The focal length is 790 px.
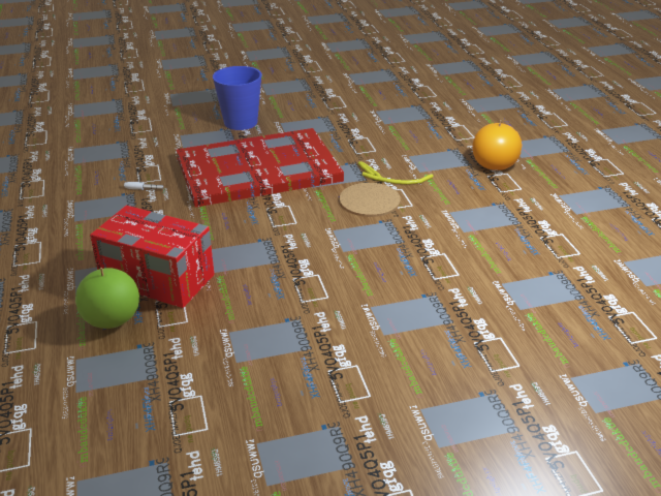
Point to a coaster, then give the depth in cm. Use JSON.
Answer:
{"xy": [370, 199], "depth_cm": 110.8}

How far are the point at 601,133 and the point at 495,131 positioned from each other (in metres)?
0.24

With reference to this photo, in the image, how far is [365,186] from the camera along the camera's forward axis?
1138 mm

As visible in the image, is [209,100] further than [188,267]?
Yes

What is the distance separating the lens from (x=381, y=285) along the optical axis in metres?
0.95

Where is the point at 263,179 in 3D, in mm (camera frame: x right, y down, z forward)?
(-96, -99, 1133)

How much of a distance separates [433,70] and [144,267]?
0.80 meters

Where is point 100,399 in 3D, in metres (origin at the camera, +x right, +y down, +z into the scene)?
(-0.234, 0.154, 0.803)

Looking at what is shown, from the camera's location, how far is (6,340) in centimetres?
87.7

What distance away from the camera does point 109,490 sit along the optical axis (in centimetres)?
71.1

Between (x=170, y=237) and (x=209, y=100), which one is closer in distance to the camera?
(x=170, y=237)

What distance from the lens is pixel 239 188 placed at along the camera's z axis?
111.3cm

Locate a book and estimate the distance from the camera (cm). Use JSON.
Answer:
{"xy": [257, 166], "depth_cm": 116.3}

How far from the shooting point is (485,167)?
1.18 metres

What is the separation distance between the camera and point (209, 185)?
1.12 metres

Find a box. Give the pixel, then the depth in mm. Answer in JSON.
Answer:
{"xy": [156, 253], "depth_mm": 888}

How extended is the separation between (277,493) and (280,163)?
57.8 cm

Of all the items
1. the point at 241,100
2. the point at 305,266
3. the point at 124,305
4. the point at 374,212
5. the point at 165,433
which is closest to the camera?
the point at 165,433

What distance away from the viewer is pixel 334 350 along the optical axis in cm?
86.0

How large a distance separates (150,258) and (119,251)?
0.04 m
